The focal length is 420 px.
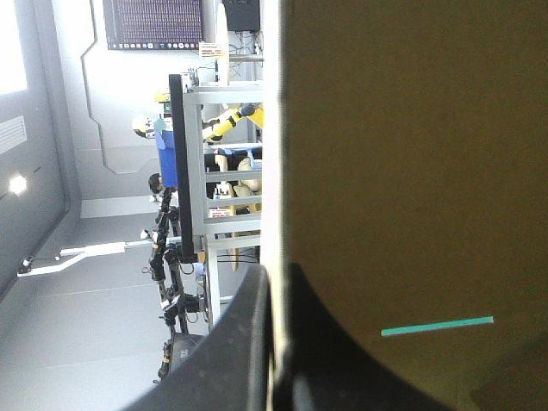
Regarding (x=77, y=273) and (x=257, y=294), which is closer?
(x=257, y=294)

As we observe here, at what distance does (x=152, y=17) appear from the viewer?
430.3cm

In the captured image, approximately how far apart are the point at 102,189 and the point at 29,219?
879mm

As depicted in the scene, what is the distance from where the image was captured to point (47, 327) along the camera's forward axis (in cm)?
339.2

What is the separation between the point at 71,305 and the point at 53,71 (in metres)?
2.358

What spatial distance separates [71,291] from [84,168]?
5.038 feet

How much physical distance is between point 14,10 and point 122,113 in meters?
1.309

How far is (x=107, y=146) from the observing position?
4.683 meters

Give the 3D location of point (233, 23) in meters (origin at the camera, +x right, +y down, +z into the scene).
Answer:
(-0.343, -1.527, 3.512)

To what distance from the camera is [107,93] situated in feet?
14.686

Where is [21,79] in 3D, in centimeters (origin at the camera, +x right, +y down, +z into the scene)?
(-234.3, -117.4, 393.1)

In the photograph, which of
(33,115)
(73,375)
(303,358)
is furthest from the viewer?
(33,115)

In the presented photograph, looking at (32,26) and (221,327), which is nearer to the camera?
(221,327)

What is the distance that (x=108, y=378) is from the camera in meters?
2.977

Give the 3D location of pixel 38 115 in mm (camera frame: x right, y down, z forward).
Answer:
(-2340, -902, 4214)

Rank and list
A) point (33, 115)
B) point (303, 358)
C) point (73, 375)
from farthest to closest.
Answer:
point (33, 115)
point (73, 375)
point (303, 358)

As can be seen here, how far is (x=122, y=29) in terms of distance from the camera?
14.063ft

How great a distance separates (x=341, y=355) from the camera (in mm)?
75

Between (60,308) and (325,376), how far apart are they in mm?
4021

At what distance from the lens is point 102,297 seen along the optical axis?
12.214 ft

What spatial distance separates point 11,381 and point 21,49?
2.851m

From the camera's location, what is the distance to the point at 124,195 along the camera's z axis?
4.920 metres
